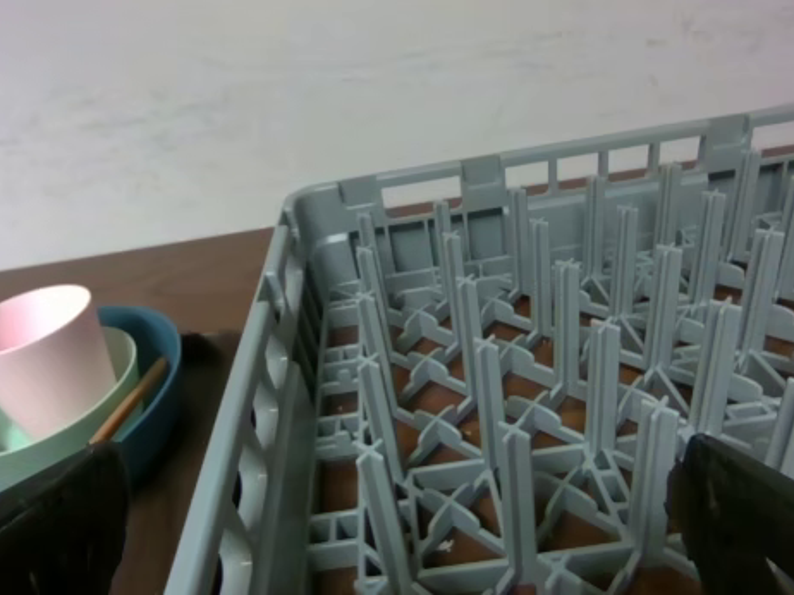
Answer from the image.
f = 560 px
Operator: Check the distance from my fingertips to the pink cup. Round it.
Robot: 0.29 m
